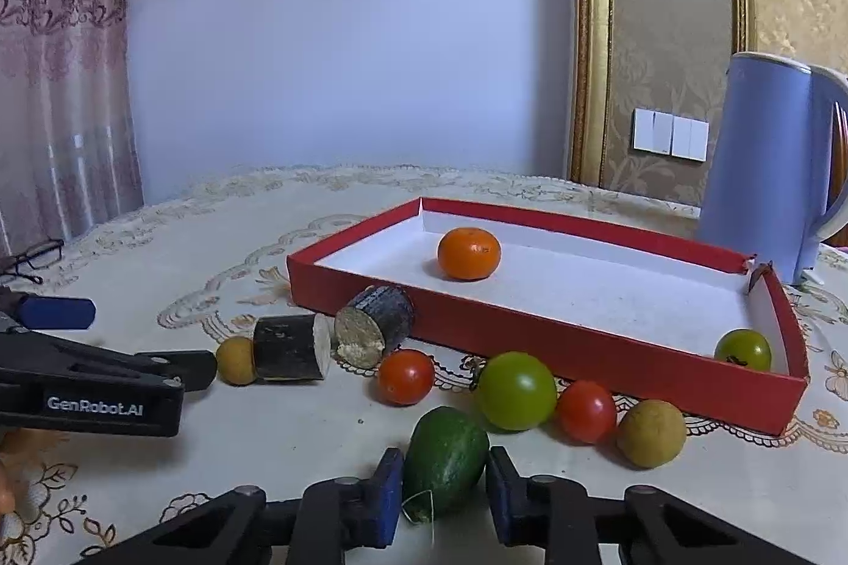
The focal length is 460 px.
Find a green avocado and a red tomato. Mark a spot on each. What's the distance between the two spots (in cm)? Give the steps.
Green avocado: at (447, 448), depth ≈ 13.5 cm
Red tomato: at (586, 410), depth ≈ 18.3 cm
Gap across the image ≈ 5.9 cm
Depth gap = 18.3 - 13.5 = 4.8 cm
Total distance = √(gap across the image² + depth gap²) = √(5.9² + 4.8²) = 7.6 cm
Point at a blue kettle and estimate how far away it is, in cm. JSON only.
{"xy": [766, 195], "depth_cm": 34.2}
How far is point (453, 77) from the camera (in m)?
0.899
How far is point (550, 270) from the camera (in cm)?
34.9
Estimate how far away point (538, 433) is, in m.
0.198
